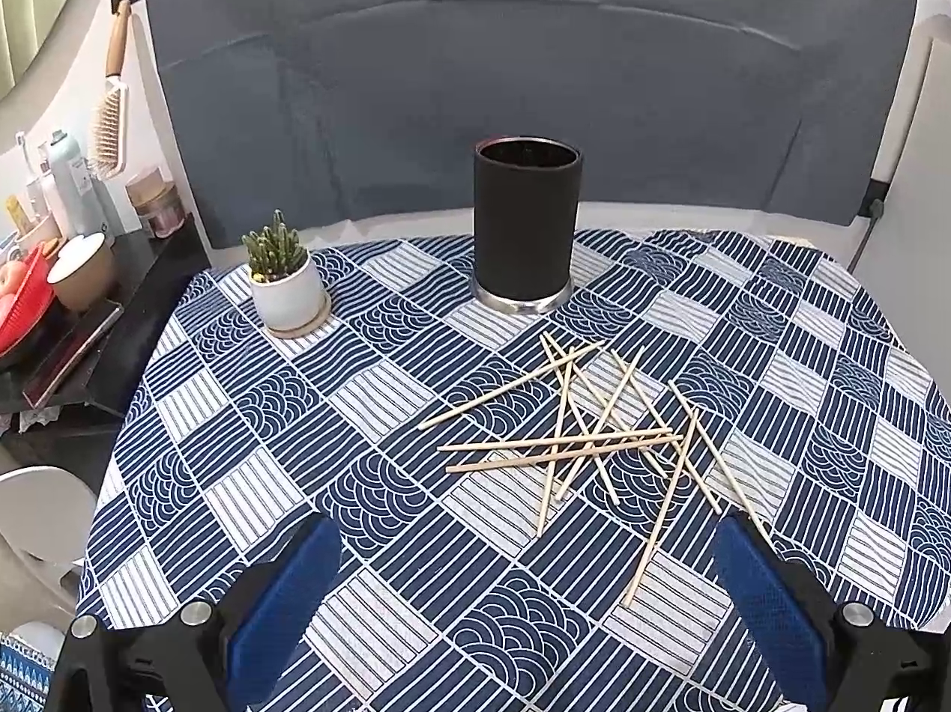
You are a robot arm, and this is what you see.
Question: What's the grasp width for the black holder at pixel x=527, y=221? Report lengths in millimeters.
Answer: 102 mm.

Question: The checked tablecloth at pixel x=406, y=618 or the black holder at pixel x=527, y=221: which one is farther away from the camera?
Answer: The black holder.

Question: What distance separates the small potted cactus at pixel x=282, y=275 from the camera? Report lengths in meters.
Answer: 0.414 m.

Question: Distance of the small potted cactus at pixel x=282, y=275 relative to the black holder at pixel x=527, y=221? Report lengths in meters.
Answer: 0.252 m.

